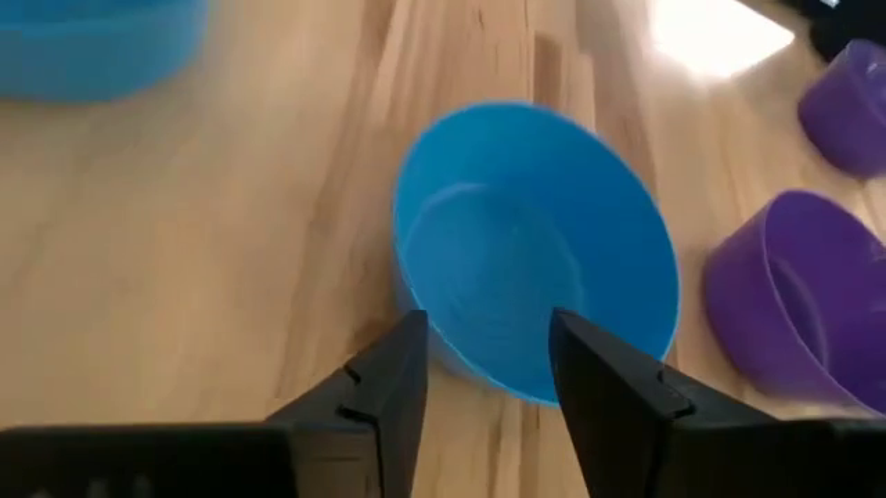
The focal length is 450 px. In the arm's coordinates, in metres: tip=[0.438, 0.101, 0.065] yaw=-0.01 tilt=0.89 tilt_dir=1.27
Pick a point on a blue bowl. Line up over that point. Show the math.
Blue bowl: at (530, 233)
Going straight down, the gripper lands at: (453, 354)
Gap right in the image ≈ 0.050 m
Gap up in the image ≈ 0.070 m
Image right, in the arm's axes = (cos(yaw), sin(yaw)) = (cos(-0.01), sin(-0.01)) = (1.000, -0.010)
Image up, in the arm's axes = (-sin(yaw), cos(yaw)) = (0.010, 1.000)
Move = gap right * image right + gap up * image up = 0.050 * (1.000, -0.010) + 0.070 * (0.010, 1.000) = (0.051, 0.070) m
Goal = tip + move = (0.438, 0.101) + (0.051, 0.070) = (0.489, 0.171) m
Length of the move = sqrt(0.051^2 + 0.070^2) = 0.087 m
Lined up before moving (within 0.02 m)? 0.087 >= 0.02, so no
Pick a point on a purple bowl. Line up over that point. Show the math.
Purple bowl: at (795, 271)
Going straight down, the gripper lands at: (453, 354)
Gap right in the image ≈ 0.239 m
Gap up in the image ≈ 0.080 m
Image right, in the arm's axes = (cos(yaw), sin(yaw)) = (cos(-0.01), sin(-0.01)) = (1.000, -0.010)
Image up, in the arm's axes = (-sin(yaw), cos(yaw)) = (0.010, 1.000)
Move = gap right * image right + gap up * image up = 0.239 * (1.000, -0.010) + 0.080 * (0.010, 1.000) = (0.240, 0.078) m
Goal = tip + move = (0.438, 0.101) + (0.240, 0.078) = (0.678, 0.179) m
Length of the move = sqrt(0.240^2 + 0.078^2) = 0.252 m
Lined up before moving (within 0.02 m)? 0.252 >= 0.02, so no
